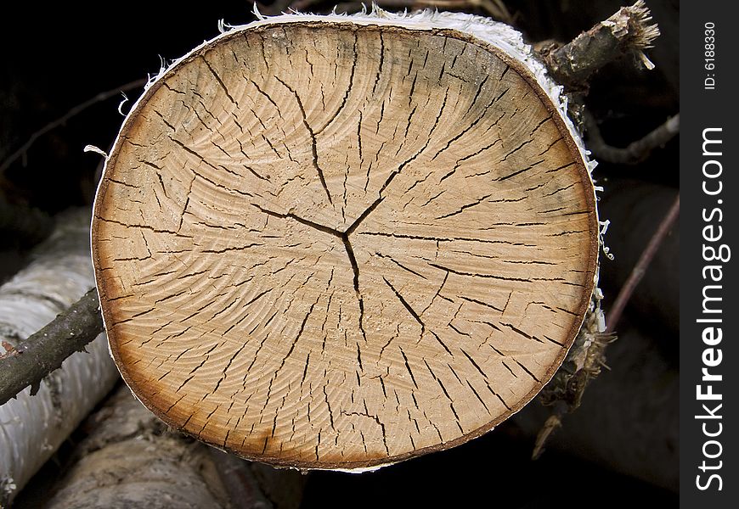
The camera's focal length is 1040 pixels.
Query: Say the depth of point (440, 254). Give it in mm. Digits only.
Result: 350
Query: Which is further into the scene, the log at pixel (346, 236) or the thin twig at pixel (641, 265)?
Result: thin twig
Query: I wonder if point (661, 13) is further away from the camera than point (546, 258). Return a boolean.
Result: true
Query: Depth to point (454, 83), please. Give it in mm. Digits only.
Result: 338
